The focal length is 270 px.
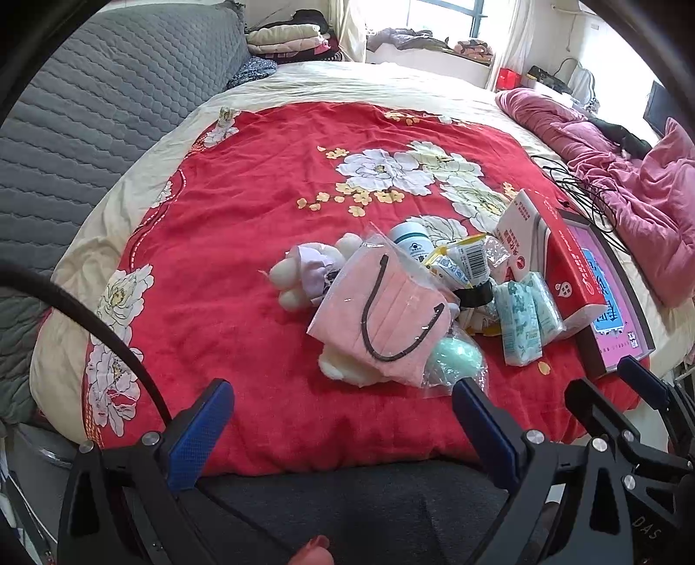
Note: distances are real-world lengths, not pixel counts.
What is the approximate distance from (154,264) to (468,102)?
124.5 centimetres

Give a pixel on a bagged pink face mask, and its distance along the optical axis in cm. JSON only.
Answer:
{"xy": [387, 313], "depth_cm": 19.5}

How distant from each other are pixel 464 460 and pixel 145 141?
3.073 feet

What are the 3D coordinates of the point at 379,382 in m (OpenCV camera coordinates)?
(0.028, 0.063, 0.208)

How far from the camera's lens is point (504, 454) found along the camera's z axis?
2.51 inches

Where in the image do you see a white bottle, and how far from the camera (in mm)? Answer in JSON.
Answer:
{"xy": [413, 244], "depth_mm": 263}

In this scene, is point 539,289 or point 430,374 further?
point 539,289

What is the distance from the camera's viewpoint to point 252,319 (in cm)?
24.4

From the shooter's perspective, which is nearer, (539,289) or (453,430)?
(453,430)

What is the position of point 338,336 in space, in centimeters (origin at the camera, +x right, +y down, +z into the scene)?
(-0.4, 2.3, 18.5)

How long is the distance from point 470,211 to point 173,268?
0.413 meters

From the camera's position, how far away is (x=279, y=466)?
0.183 metres

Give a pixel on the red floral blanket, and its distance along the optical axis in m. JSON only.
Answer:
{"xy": [243, 244], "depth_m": 0.299}

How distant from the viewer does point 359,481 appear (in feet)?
0.581

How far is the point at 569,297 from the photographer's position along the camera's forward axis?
206mm

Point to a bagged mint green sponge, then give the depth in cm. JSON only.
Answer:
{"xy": [456, 357], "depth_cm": 19.8}

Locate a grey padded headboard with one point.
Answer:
(87, 131)

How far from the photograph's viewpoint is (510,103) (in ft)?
2.418

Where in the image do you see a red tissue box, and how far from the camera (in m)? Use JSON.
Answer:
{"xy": [560, 257], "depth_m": 0.219}

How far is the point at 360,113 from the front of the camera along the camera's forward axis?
523 mm

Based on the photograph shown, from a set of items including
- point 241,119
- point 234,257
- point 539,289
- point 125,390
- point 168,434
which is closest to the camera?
point 168,434

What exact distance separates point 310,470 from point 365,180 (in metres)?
0.394

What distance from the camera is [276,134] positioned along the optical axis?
474mm
